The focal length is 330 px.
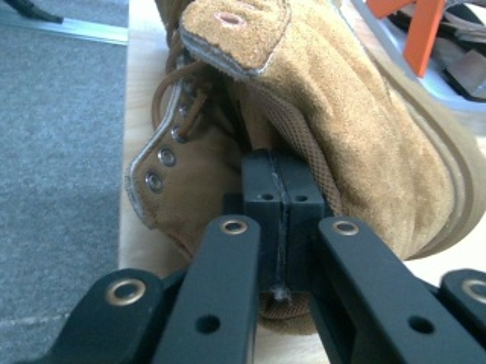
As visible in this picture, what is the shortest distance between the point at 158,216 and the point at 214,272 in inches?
2.45

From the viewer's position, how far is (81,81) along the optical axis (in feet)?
3.39

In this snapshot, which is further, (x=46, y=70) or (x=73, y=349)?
(x=46, y=70)

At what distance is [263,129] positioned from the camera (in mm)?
121

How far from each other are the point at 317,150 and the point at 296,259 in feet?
0.11

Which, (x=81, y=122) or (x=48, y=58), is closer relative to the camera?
(x=81, y=122)

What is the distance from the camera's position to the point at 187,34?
96mm

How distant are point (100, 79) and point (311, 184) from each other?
1.13m

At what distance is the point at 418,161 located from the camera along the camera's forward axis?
11.6cm

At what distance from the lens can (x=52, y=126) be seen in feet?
3.00

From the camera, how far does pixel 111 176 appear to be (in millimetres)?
886

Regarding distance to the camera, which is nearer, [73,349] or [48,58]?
[73,349]

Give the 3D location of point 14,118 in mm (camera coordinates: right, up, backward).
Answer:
(-616, 170, -893)

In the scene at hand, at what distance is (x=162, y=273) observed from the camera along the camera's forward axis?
166mm

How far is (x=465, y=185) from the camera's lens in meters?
0.13

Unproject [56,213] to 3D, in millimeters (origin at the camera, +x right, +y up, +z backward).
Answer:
(-445, -75, -793)
